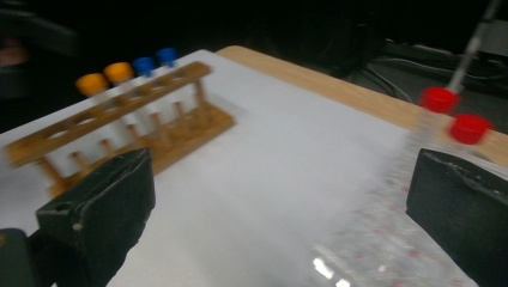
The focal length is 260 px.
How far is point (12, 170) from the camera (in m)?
0.359
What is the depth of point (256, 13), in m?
1.511
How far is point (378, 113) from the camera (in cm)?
42.0
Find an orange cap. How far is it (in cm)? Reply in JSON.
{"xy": [90, 84], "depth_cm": 26.7}
